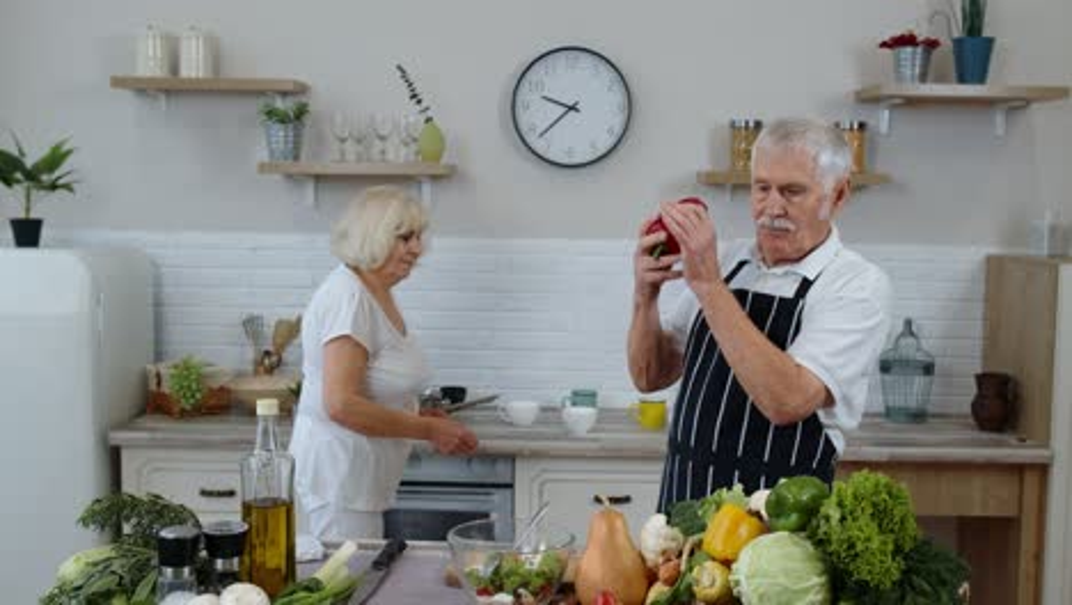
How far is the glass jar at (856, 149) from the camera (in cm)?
464.8
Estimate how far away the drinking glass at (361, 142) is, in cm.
475.8
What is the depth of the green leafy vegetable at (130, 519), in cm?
205.3
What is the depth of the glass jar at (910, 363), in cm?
469.5
